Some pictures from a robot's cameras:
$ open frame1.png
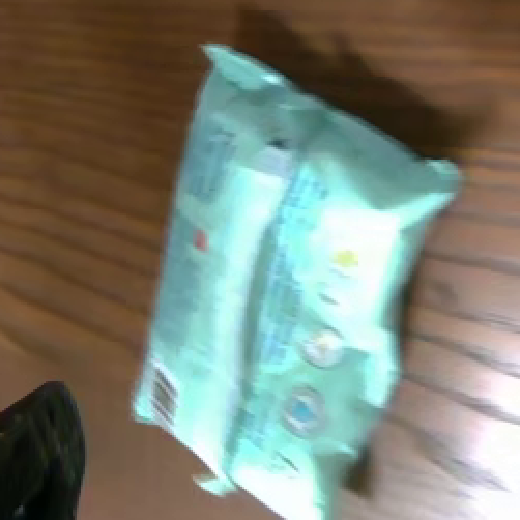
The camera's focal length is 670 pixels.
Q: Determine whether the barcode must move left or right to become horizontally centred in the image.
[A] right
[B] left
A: [A] right
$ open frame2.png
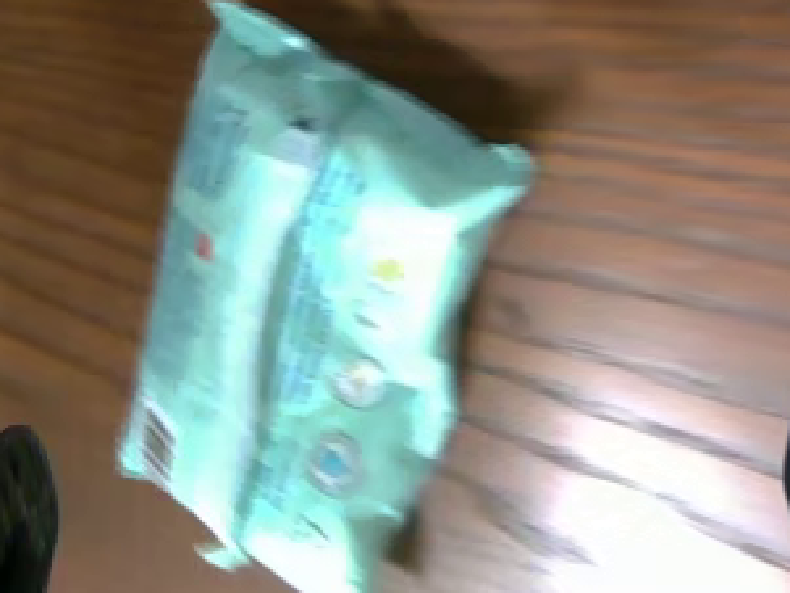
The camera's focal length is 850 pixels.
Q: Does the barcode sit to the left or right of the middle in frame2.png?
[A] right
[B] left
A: [B] left
